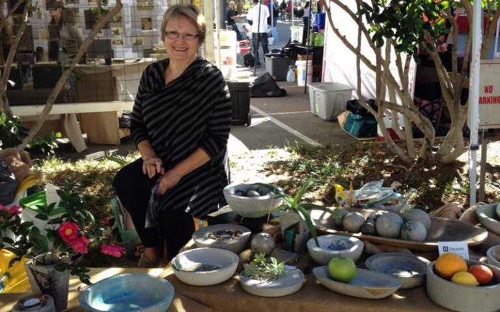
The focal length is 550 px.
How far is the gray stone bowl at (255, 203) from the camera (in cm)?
240.2
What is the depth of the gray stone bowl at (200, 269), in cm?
200.6
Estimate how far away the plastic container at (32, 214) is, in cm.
333.4
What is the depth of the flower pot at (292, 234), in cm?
220.3
